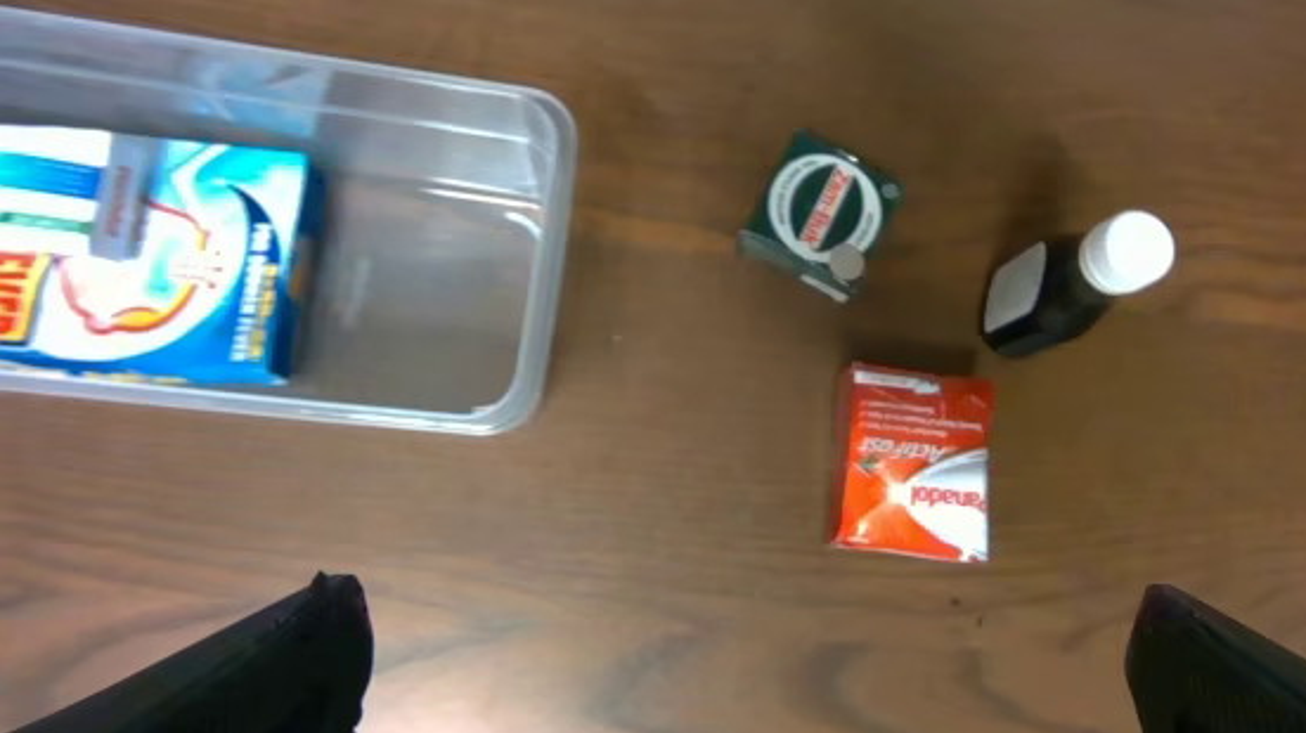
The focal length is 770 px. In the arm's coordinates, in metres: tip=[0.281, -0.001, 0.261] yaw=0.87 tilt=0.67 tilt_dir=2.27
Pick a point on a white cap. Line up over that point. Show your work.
White cap: at (1129, 244)
Where the gripper would land: (670, 567)
Gap right in the image ≈ 0.171 m
Gap up in the image ≈ 0.126 m
Image right, in the arm's axes = (cos(yaw), sin(yaw)) = (cos(0.87), sin(0.87)) = (0.645, 0.764)
Image up, in the arm's axes = (-sin(yaw), cos(yaw)) = (-0.764, 0.645)
Move = gap right × image right + gap up × image up = 0.171 × (0.645, 0.764) + 0.126 × (-0.764, 0.645) = (0.014, 0.212) m
New position = tip + move = (0.281, -0.001) + (0.014, 0.212) = (0.295, 0.211) m
Distance to move = √(0.014² + 0.212²) = 0.212 m
Already lined up (within 0.02 m)? 0.212 ≥ 0.02, so no
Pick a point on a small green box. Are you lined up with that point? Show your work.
Small green box: at (819, 218)
Where the gripper would land: (670, 567)
Gap right in the image ≈ 0.066 m
Gap up in the image ≈ 0.165 m
Image right, in the arm's axes = (cos(yaw), sin(yaw)) = (cos(0.87), sin(0.87)) = (0.645, 0.764)
Image up, in the arm's axes = (-sin(yaw), cos(yaw)) = (-0.764, 0.645)
Move = gap right × image right + gap up × image up = 0.066 × (0.645, 0.764) + 0.165 × (-0.764, 0.645) = (-0.083, 0.157) m
New position = tip + move = (0.281, -0.001) + (-0.083, 0.157) = (0.198, 0.156) m
Distance to move = √((-0.083)² + 0.157²) = 0.178 m
Lined up (within 0.02 m)? 0.178 ≥ 0.02, so no
